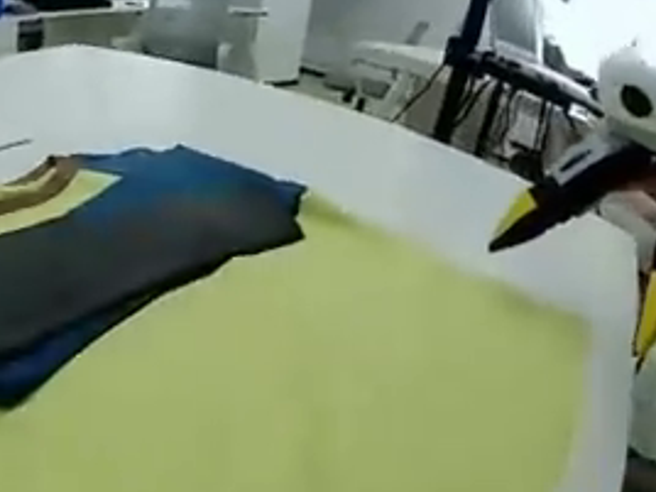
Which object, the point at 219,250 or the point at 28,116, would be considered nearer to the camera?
the point at 219,250

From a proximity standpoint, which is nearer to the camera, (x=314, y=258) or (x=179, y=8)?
(x=314, y=258)

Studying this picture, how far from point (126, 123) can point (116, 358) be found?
390 mm

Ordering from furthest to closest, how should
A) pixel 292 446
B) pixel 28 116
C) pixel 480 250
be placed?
pixel 28 116 → pixel 480 250 → pixel 292 446

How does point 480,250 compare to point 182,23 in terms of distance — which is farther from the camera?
point 182,23

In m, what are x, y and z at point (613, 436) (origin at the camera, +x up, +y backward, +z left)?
(-0.100, -0.254, -0.170)

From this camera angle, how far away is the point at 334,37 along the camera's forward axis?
5290mm

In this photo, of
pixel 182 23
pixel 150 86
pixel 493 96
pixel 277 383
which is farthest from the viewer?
pixel 182 23

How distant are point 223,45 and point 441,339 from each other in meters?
2.725

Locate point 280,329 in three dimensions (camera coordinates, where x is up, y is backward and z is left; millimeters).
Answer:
(-43, -265, 25)

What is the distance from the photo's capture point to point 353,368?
252mm

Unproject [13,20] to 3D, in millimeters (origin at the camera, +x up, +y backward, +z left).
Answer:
(1170, -1985, 1421)

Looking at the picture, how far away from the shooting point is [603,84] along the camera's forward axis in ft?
0.917

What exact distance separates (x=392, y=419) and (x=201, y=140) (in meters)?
0.380

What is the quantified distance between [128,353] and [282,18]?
4815 millimetres

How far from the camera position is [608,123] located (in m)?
0.311

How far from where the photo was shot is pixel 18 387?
0.609ft

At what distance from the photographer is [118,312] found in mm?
247

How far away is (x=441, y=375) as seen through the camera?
26.3 centimetres

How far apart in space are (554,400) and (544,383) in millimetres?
13

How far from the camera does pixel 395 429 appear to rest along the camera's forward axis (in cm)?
22.2

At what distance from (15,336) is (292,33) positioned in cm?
497.3

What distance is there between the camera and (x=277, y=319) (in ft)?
0.894
